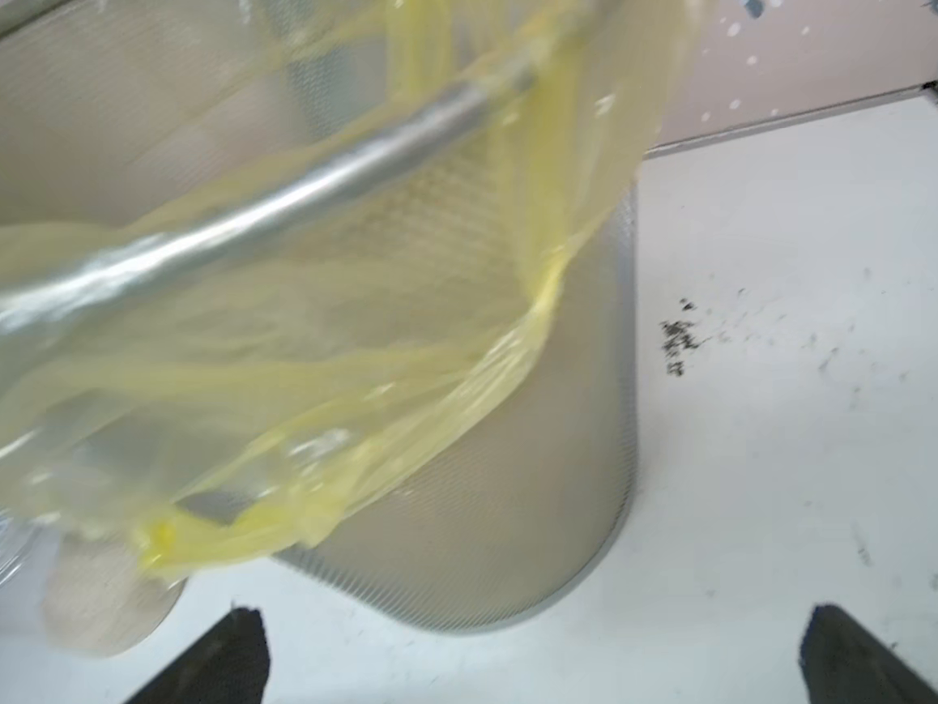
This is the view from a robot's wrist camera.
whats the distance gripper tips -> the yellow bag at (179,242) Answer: 8.3 cm
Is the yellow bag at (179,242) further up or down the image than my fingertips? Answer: up
